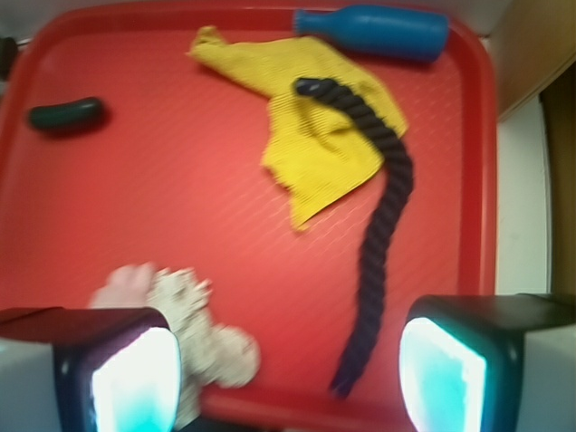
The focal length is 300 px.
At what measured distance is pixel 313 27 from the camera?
23.2 cm

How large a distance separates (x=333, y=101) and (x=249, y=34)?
102mm

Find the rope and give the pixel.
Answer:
(385, 215)

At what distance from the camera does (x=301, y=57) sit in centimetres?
23.4

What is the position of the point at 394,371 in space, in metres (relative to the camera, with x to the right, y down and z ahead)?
(0.073, 0.106, 0.201)

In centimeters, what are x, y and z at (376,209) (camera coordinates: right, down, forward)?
(6.5, -0.5, 22.1)

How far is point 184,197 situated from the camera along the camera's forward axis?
23.1cm

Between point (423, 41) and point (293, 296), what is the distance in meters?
0.21

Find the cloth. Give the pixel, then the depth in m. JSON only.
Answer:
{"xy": [315, 135], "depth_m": 0.227}

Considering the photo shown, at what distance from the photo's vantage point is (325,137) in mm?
224

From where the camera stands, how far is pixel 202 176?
233 millimetres

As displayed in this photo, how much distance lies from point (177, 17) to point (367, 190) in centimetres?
22.1

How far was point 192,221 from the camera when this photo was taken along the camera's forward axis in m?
0.23

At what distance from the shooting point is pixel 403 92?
23.5 centimetres

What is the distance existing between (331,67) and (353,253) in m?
0.14

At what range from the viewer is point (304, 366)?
0.680 feet
